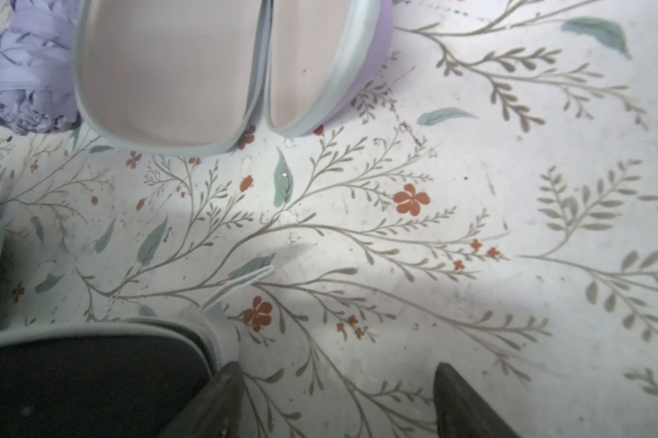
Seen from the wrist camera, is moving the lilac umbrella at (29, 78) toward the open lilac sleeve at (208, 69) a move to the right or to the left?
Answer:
right
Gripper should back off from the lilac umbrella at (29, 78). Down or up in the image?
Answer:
down
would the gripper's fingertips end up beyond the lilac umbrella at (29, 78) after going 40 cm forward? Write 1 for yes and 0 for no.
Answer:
1
